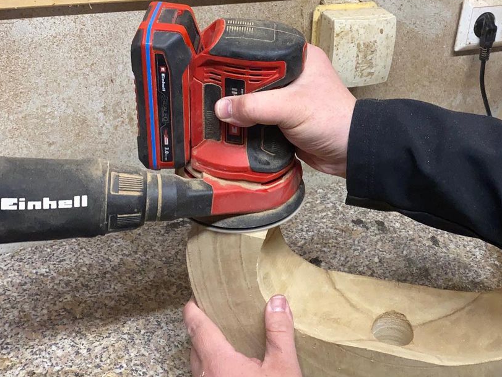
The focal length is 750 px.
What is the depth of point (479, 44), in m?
1.29
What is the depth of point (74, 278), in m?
1.02
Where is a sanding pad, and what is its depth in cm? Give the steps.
Position in the image: (256, 217)
Endpoints: (197, 223), (302, 203)
Size in pixels = sqrt((302 - 197)^2 + (223 - 203)^2) = 107 px
Actual size: about 11.9 cm
Distance = focal length * actual size / size in pixels = 750 * 11.9 / 107 = 83.4 cm
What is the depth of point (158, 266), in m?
1.07
